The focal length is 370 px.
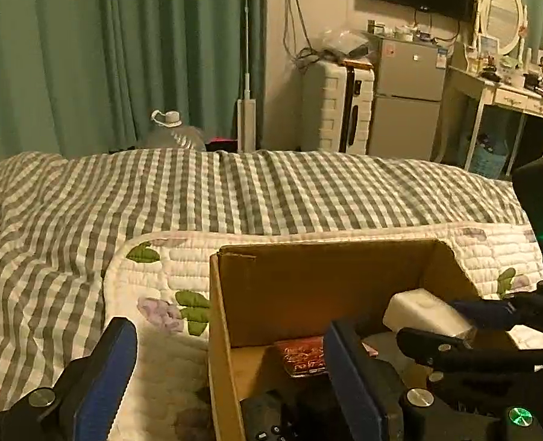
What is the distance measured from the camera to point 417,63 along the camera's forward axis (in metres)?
1.695

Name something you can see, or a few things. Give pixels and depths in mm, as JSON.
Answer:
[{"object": "quilt", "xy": [157, 396], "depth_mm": 230}]

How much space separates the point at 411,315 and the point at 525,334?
0.112 meters

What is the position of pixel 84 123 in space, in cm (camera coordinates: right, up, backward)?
(-90.0, 48.1, -160.4)

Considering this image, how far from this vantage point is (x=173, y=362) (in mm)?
263

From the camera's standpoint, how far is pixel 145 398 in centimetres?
22.2

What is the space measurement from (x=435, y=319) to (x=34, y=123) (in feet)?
4.553

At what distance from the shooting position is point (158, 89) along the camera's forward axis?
204.6cm

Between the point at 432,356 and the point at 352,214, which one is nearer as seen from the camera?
the point at 432,356

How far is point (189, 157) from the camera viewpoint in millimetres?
524

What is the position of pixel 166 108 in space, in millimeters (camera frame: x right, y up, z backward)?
(-623, 687, -2123)

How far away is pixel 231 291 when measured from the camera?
0.870ft

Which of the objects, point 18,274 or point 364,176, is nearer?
point 18,274

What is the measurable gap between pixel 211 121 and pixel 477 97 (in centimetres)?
158.3

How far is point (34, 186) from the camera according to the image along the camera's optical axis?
0.446m

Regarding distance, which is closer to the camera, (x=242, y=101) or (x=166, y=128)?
(x=166, y=128)

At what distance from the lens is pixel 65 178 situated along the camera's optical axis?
18.76 inches

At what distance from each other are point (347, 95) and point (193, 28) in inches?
37.38
